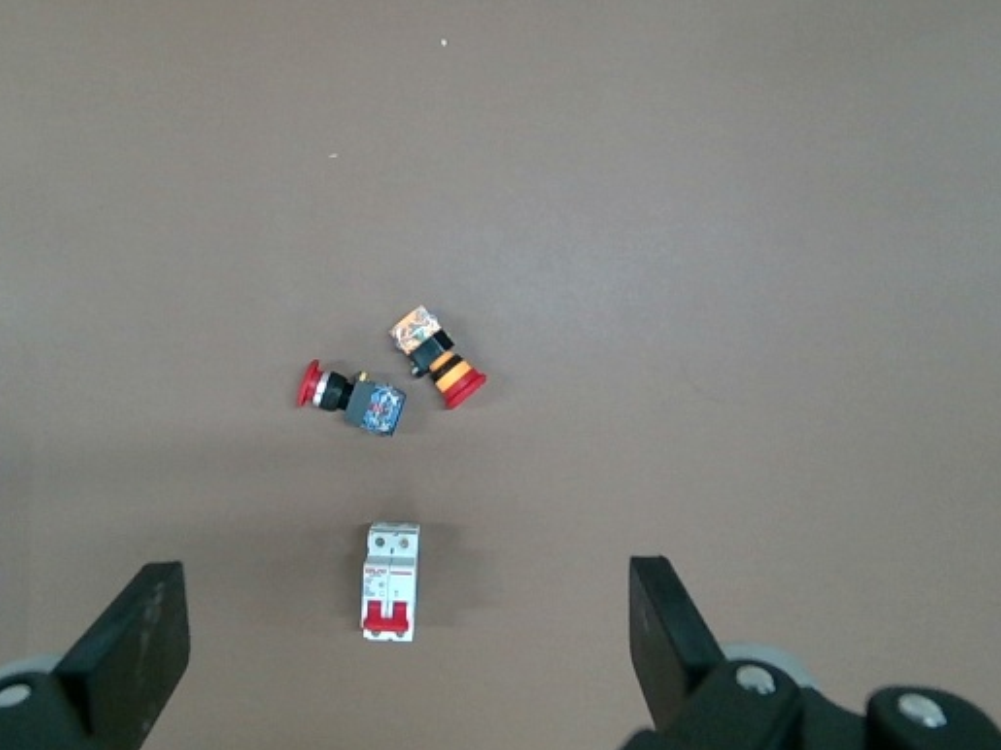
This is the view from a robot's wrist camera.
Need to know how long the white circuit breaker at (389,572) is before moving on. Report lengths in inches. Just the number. 3.1
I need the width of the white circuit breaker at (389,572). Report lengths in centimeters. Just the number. 3.6
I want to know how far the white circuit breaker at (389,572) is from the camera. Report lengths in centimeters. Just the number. 52.0
